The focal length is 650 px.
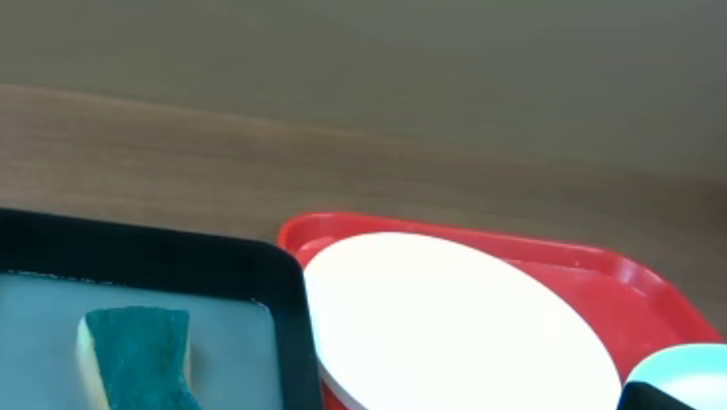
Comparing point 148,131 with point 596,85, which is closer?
point 148,131

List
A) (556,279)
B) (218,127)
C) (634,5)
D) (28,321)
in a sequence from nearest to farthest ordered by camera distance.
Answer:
(28,321) → (556,279) → (218,127) → (634,5)

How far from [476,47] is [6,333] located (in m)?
0.493

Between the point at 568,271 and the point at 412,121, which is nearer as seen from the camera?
the point at 568,271

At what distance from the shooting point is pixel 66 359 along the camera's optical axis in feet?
1.001

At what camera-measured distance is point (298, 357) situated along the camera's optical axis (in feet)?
1.056

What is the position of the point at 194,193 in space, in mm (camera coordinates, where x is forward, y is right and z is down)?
(475, -127, -9)

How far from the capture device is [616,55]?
0.683 m

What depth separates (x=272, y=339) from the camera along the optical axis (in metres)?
0.358

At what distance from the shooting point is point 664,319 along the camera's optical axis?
492 millimetres

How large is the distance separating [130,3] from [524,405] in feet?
1.461

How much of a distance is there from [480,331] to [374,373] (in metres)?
0.090

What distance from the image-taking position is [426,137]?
0.686 m

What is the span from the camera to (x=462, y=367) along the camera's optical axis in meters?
0.384

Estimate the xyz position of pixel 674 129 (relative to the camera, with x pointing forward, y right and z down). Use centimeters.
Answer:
(74.9, 33.7, -8.4)

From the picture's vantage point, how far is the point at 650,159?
0.764 m

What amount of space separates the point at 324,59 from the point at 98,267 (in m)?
0.335

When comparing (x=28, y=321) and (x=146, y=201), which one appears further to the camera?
(x=146, y=201)

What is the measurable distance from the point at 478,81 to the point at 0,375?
515 mm

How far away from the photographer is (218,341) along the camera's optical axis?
34.5cm

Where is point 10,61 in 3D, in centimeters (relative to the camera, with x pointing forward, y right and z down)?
(54.6, -31.7, -12.9)

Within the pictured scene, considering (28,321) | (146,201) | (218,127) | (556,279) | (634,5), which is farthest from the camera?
(634,5)

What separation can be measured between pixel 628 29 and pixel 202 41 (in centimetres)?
41.9
